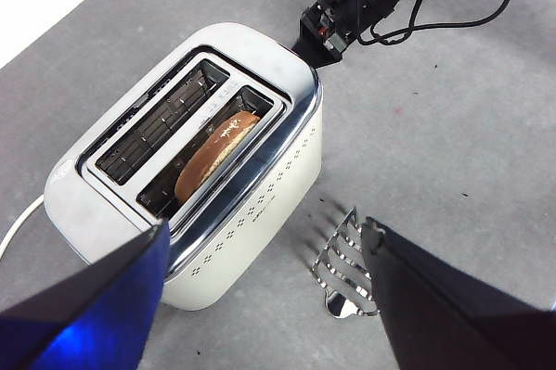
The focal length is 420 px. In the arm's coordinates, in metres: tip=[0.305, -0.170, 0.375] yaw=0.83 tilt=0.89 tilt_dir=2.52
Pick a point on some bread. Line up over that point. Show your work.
Bread: pixel (217, 148)
Going straight down, the gripper lands at: (320, 343)
Offset right in the image ≈ -0.068 m
Offset up in the image ≈ 0.135 m
Image right, in the arm's axes = (cos(yaw), sin(yaw)) = (cos(0.83), sin(0.83)) = (0.675, 0.738)
Image up, in the arm's axes = (-sin(yaw), cos(yaw)) = (-0.738, 0.675)
Move = offset right × image right + offset up × image up = -0.068 × (0.675, 0.738) + 0.135 × (-0.738, 0.675) = (-0.146, 0.041) m
Goal = tip + move = (0.305, -0.170) + (-0.146, 0.041) = (0.159, -0.129) m
Length of the move = √((-0.146)² + 0.041²) = 0.152 m
Lined up already (within 0.02 m)? 0.152 ≥ 0.02, so no
